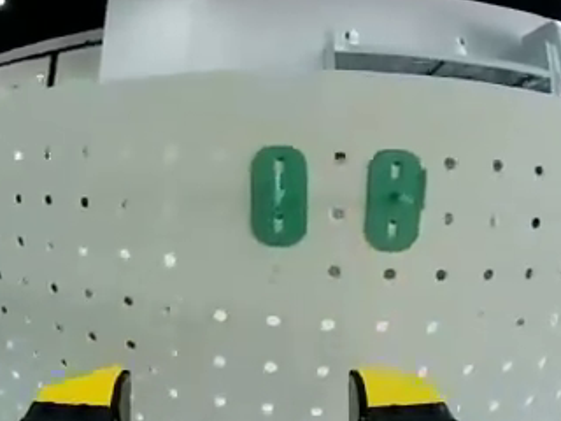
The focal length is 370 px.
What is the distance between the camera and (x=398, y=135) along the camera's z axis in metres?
0.157

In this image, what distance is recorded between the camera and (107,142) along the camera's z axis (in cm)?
17.0

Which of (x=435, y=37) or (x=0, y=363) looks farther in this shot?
(x=435, y=37)

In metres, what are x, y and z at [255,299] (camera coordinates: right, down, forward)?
(-0.011, 0.042, 0.170)

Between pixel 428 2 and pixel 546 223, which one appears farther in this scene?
pixel 428 2

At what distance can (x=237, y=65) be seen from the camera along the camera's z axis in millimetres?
2529

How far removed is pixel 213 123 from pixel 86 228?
88 mm

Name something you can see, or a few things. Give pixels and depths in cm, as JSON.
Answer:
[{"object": "white perforated mounting plate", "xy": [198, 293], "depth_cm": 17.3}]

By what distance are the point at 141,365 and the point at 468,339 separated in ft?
0.568

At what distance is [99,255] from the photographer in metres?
0.177

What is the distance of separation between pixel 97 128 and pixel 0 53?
467.6 centimetres

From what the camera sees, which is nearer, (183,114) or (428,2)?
(183,114)

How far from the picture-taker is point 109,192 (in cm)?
17.3

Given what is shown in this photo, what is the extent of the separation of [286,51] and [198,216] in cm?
259.4

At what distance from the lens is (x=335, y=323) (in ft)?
0.550

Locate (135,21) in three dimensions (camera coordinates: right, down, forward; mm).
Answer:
(-1052, -1419, 2364)

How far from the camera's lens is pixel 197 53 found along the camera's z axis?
2.473m

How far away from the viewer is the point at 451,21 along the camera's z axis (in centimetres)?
237.3
